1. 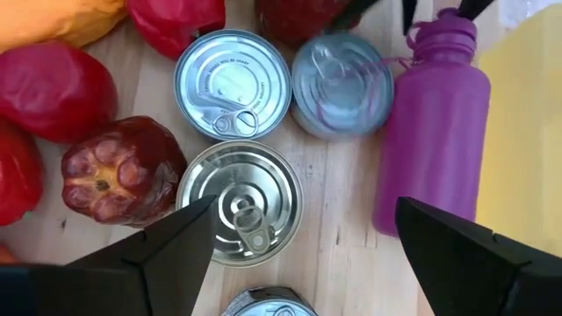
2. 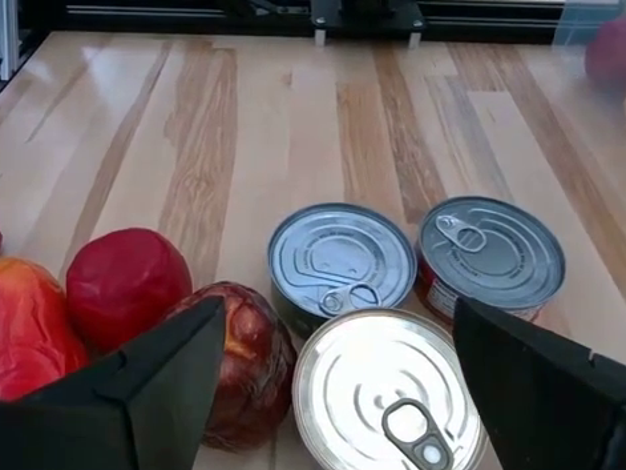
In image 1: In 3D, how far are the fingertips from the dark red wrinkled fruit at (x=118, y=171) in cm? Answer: 10.1 centimeters
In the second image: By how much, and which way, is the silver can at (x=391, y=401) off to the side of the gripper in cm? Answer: 2.9 centimeters right
